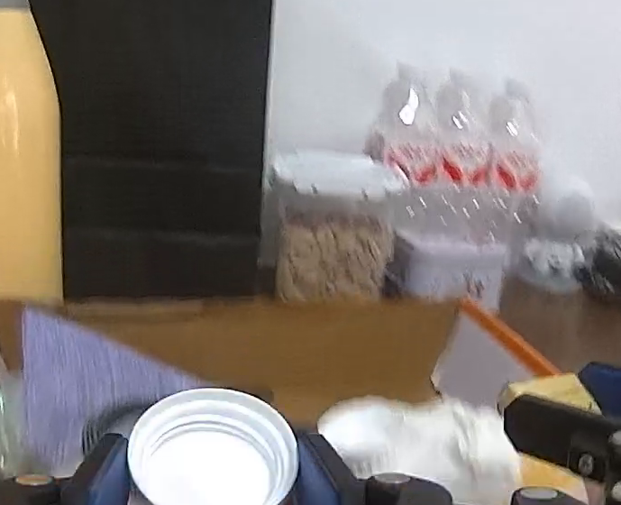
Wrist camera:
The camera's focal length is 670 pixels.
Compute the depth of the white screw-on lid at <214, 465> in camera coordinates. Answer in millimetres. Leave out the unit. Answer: 140
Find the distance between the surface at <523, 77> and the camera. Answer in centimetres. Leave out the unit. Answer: 74
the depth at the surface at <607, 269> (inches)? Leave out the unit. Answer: 30
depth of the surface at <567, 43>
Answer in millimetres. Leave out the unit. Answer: 740
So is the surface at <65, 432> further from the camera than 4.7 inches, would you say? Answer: Yes
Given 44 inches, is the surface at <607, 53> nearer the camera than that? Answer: Yes
